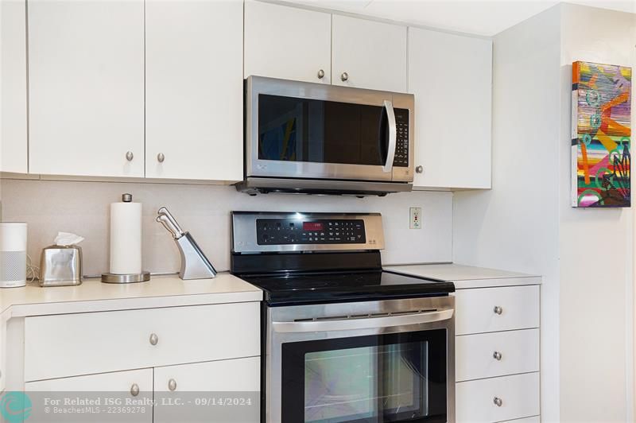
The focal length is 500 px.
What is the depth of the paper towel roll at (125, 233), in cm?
188.9
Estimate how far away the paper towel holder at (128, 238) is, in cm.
186.2
